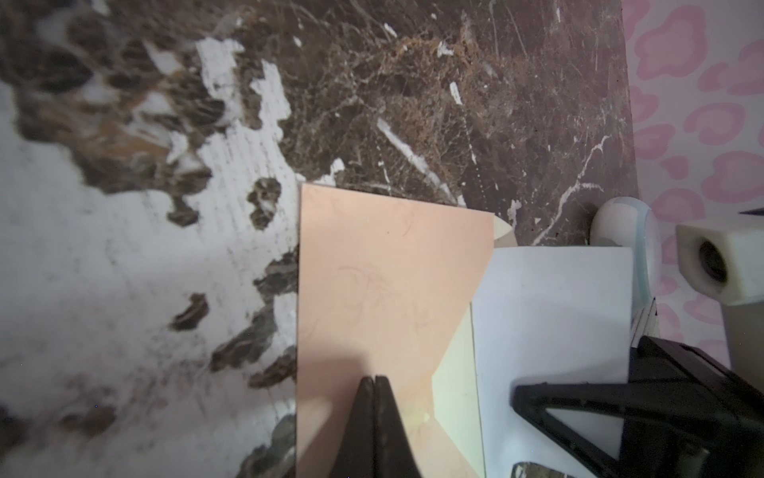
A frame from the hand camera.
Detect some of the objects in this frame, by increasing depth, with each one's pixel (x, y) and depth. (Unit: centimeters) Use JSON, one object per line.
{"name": "peach paper sheet", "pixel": [386, 284], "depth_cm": 10.4}
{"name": "white paper sheet", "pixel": [558, 315], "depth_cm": 14.4}

